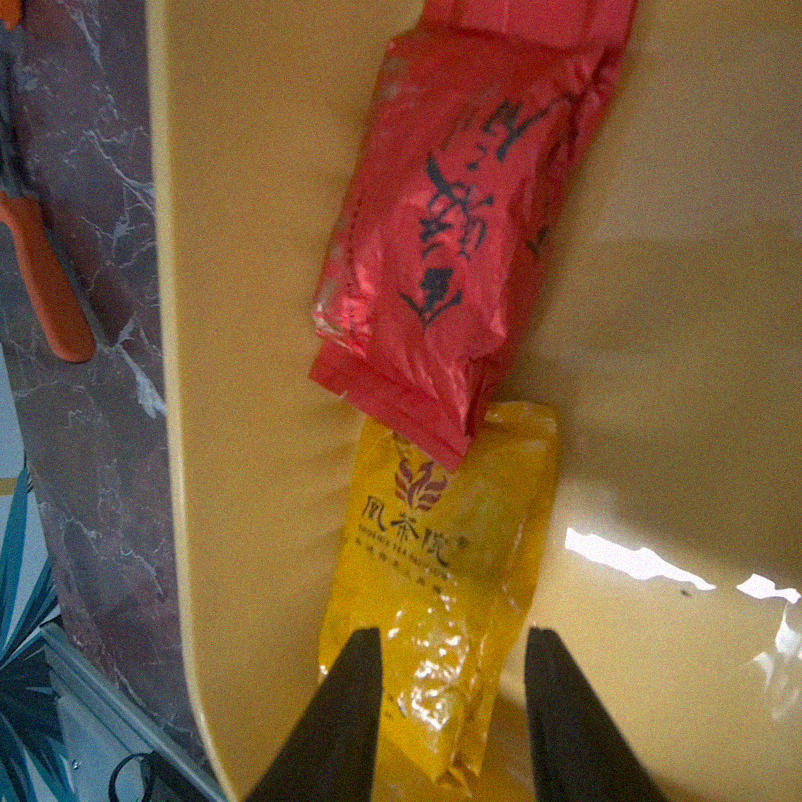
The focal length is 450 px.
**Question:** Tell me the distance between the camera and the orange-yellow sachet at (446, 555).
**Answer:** 11.3 centimetres

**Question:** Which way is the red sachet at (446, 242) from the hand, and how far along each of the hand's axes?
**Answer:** 0.2 centimetres left, 7.2 centimetres up and 3.7 centimetres forward

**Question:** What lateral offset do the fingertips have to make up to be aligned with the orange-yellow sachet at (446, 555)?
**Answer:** 0.2 centimetres left

